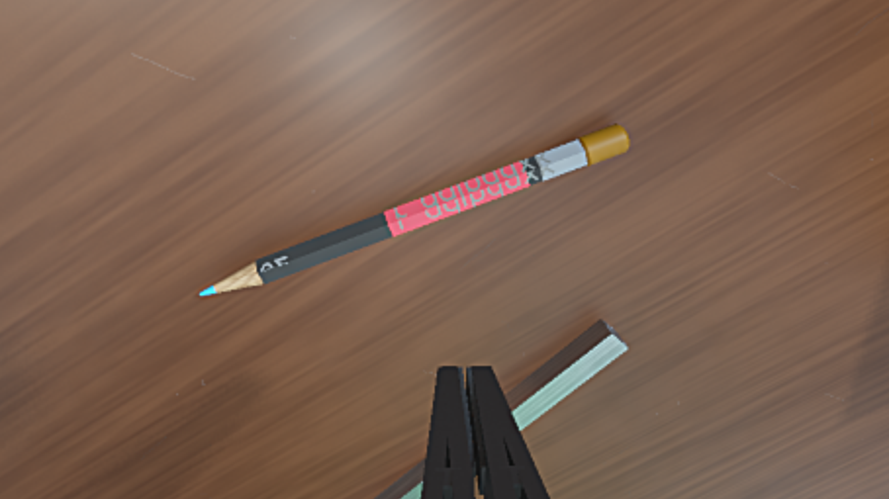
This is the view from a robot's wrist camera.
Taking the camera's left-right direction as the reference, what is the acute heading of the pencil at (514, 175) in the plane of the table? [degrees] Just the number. 17
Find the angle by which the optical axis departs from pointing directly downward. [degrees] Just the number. 35
